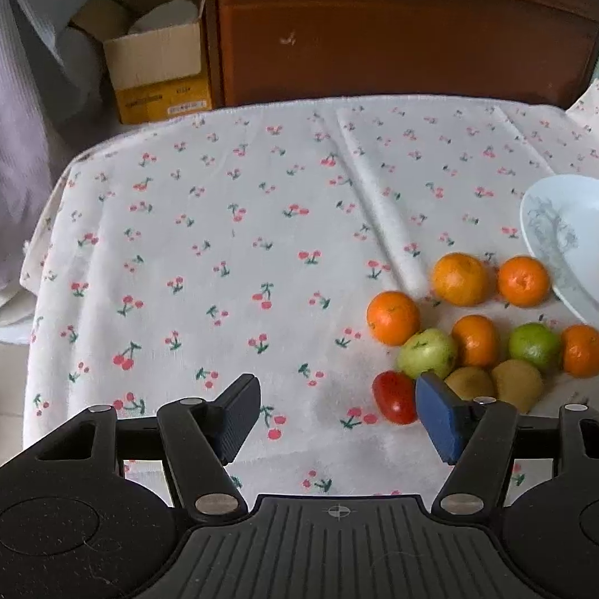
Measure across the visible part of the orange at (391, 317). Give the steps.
Physical size ~ 2.8 cm
Opposite edges: (372, 334), (412, 300)
Size in pixels = sqrt((412 - 372)**2 + (334 - 300)**2) = 52 px
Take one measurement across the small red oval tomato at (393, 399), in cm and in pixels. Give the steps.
Physical size ~ 2.6 cm
Opposite edges: (391, 370), (396, 423)
Size in pixels = sqrt((396 - 391)**2 + (423 - 370)**2) = 53 px
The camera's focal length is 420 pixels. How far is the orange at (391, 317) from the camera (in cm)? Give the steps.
Distance = focal length * physical size / size in pixels = 420 * 2.8 / 52 = 22.6 cm
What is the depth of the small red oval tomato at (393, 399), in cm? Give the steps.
Distance = focal length * physical size / size in pixels = 420 * 2.6 / 53 = 20.6 cm
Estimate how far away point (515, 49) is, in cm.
39.0
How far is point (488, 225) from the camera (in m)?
0.305
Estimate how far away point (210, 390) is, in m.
0.205
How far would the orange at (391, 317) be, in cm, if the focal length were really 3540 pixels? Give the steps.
Distance = focal length * physical size / size in pixels = 3540 * 2.8 / 52 = 190.6 cm
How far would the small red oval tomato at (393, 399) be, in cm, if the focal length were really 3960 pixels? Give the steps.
Distance = focal length * physical size / size in pixels = 3960 * 2.6 / 53 = 194.3 cm
